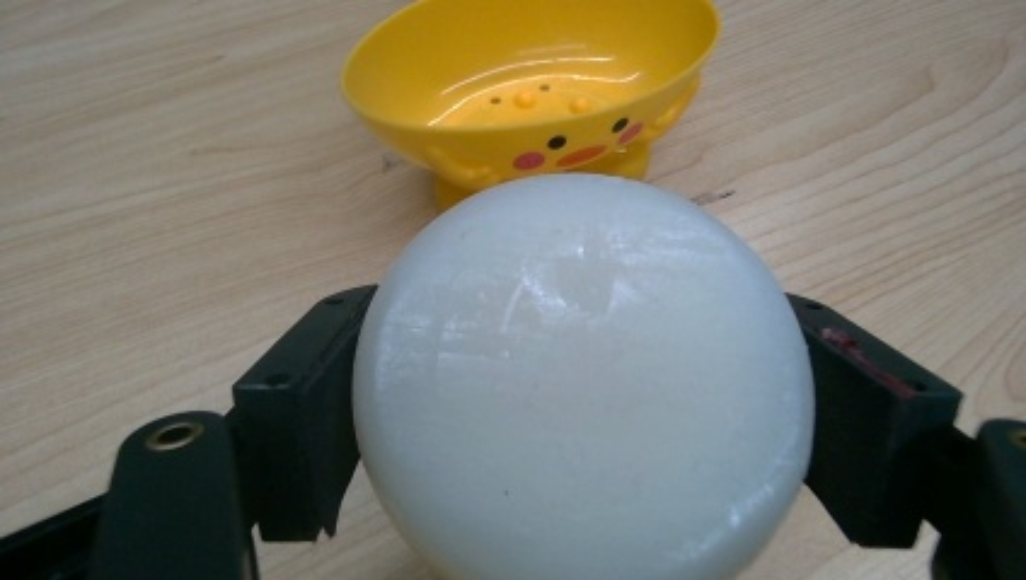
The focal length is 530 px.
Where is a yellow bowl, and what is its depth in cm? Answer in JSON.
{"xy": [511, 90], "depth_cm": 20.1}
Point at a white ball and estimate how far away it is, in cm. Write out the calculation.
Pixel: (581, 387)
Edges: (354, 377), (809, 377)
Size in pixels = 809 - 354 = 455 px
Actual size: about 6.3 cm
Depth = focal length * actual size / size in pixels = 530 * 6.3 / 455 = 7.3 cm
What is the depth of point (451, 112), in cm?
19.5
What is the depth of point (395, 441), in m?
0.069
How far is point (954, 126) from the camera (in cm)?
23.2
